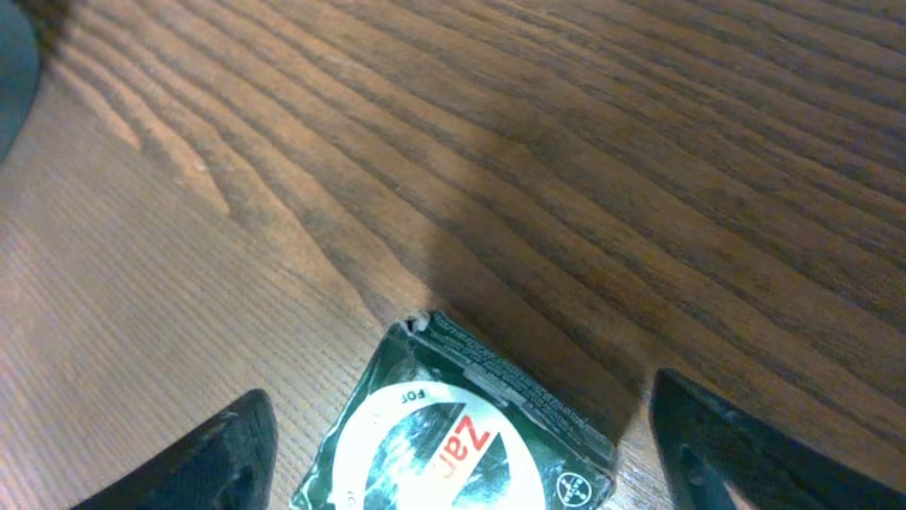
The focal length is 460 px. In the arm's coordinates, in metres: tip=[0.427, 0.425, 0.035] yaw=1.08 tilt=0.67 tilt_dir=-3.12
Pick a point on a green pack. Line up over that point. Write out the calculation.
Green pack: at (455, 437)
Spot straight below the gripper: (467, 410)
Error right in the picture: about -0.003 m
Error up in the picture: about -0.006 m
Picture right, in the arm's axes = (cos(yaw), sin(yaw)) = (cos(1.08), sin(1.08)) = (0.471, 0.882)
Picture up, in the arm's axes = (-sin(yaw), cos(yaw)) = (-0.882, 0.471)
Move = error right * picture right + error up * picture up = -0.003 * (0.471, 0.882) + (-0.006) * (-0.882, 0.471) = (0.004, -0.005) m
Target = tip + move = (0.427, 0.425) + (0.004, -0.005) = (0.431, 0.420) m
Length of the move = sqrt(0.004^2 + (-0.005)^2) = 0.006 m
Lined up before the move (within 0.02 m)? 0.006 < 0.02, so yes
